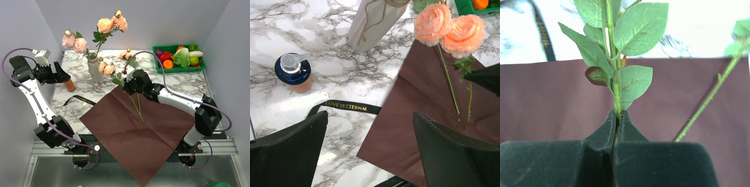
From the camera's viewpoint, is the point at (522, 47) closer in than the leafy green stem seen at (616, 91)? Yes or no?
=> No.
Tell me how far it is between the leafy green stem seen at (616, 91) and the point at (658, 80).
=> Around 0.19 m.
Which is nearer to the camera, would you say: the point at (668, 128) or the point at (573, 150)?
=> the point at (573, 150)
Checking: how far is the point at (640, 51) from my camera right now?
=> Maybe 0.11 m.
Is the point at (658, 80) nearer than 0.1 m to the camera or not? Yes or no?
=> No.
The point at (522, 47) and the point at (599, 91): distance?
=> Around 0.21 m.
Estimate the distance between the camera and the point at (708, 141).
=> Around 0.27 m.
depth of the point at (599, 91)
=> Its depth is about 0.31 m.
